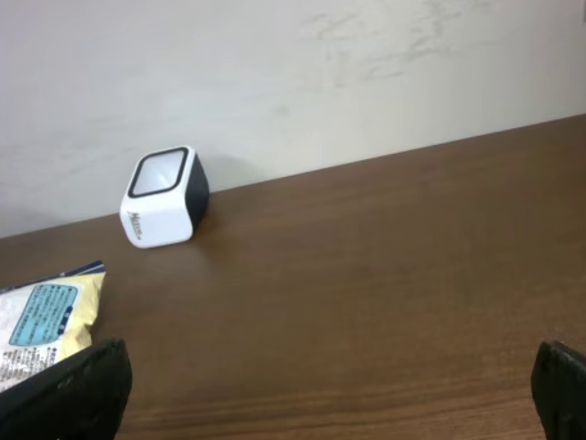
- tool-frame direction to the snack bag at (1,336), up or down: down
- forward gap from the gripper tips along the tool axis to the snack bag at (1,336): 181 mm
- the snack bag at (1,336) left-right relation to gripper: left
